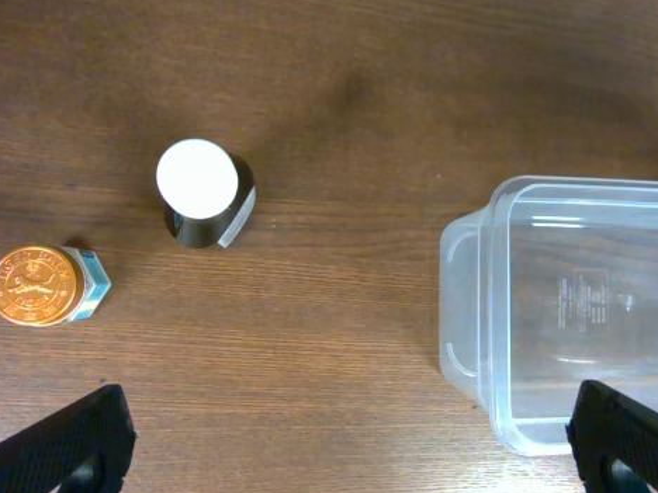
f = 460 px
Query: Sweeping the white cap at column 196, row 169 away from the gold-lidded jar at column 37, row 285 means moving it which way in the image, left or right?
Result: Right.
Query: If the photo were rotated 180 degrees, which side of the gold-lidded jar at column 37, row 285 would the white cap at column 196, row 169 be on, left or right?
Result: Left.
